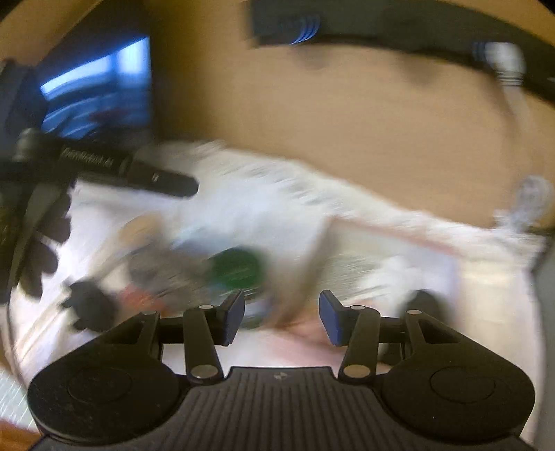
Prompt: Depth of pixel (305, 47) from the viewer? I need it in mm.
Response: 299 mm

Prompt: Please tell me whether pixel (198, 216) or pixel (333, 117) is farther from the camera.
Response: pixel (198, 216)

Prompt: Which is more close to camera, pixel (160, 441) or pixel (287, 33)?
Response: pixel (160, 441)

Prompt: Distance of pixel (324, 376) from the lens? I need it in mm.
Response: 55 mm

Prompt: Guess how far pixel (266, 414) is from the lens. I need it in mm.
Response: 43 mm

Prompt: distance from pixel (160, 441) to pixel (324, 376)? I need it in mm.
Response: 40 mm

